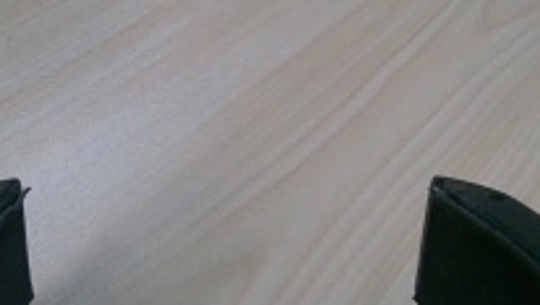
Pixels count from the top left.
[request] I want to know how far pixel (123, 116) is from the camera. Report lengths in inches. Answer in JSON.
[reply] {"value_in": 6.1}
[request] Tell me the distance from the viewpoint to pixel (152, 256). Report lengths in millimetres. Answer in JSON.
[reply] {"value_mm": 139}
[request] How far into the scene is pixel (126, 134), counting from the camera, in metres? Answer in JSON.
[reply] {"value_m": 0.152}
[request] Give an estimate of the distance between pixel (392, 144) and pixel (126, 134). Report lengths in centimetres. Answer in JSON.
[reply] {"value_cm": 8.5}
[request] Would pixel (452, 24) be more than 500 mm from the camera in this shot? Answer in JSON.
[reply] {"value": false}
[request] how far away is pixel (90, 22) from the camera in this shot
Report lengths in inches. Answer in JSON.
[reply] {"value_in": 6.5}
